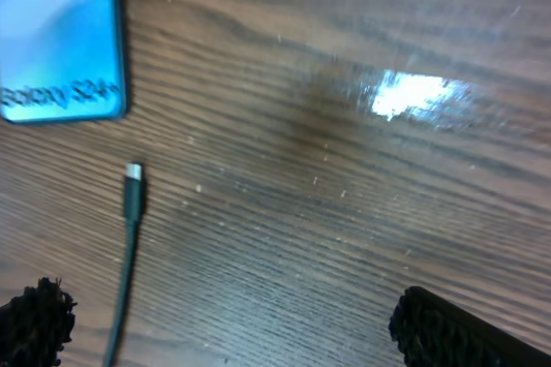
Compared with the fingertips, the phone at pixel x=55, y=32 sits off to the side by 3.5 in left.
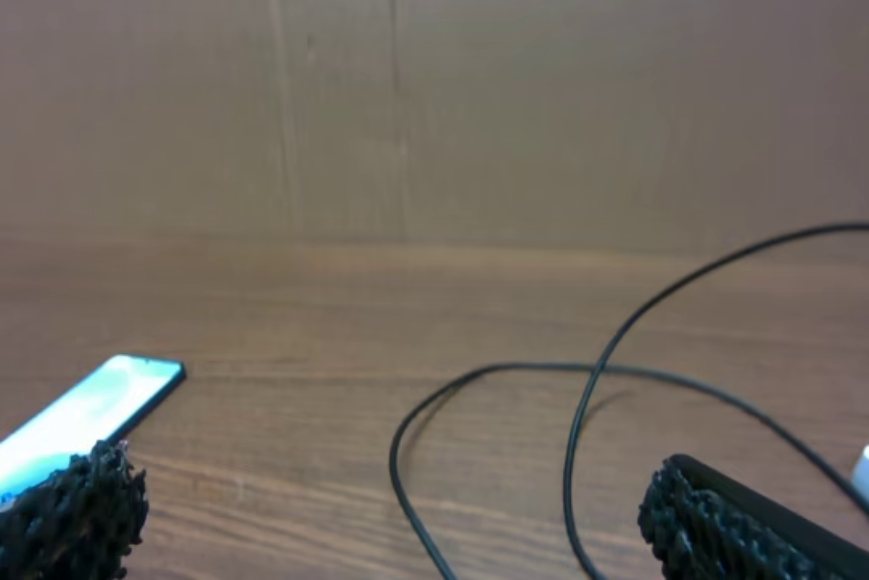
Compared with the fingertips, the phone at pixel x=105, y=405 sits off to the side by 8.9 in left.
